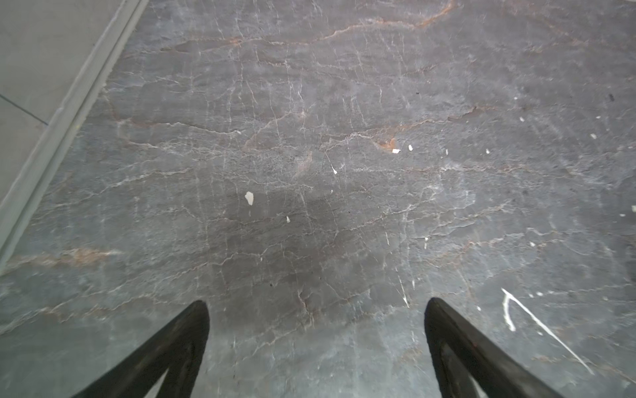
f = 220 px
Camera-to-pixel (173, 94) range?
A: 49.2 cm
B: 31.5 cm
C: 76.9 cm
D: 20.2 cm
D

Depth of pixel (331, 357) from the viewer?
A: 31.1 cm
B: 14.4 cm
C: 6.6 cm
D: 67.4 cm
B

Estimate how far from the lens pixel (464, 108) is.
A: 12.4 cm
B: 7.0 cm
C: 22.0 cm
C

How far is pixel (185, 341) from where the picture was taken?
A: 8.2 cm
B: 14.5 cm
A

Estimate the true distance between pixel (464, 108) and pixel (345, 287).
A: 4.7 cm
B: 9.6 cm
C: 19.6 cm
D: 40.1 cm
C

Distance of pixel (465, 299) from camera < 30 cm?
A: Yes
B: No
A

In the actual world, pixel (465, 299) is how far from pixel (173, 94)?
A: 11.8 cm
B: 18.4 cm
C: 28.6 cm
C

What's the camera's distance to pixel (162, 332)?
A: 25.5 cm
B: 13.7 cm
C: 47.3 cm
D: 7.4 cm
D

